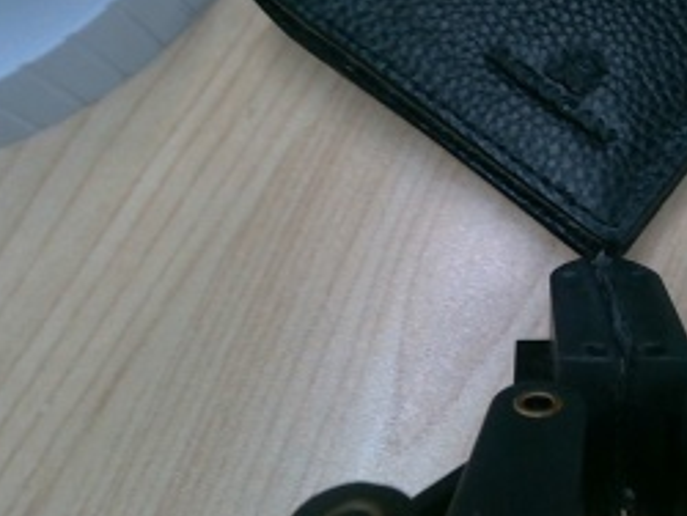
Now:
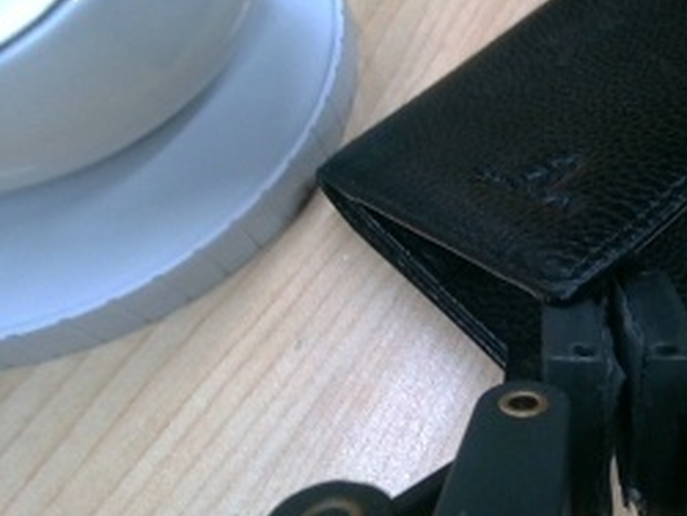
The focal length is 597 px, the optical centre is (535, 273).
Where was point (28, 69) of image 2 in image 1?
out of view
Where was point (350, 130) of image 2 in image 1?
out of view
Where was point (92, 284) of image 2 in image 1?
out of view
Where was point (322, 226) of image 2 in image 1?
[231, 11]
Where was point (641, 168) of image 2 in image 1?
moved
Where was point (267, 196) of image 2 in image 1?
out of view
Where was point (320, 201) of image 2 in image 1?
out of view
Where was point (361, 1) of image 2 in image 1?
out of view
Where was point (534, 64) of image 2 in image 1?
out of view
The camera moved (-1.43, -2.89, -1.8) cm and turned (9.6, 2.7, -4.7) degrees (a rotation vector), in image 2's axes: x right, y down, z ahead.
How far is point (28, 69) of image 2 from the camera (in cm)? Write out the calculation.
Match in image 1: out of view, so can't triangulate
Depth by eye ~ 9.0 cm
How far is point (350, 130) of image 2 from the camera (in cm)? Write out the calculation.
Match in image 1: out of view, so can't triangulate
Depth by eye ~ 16.5 cm
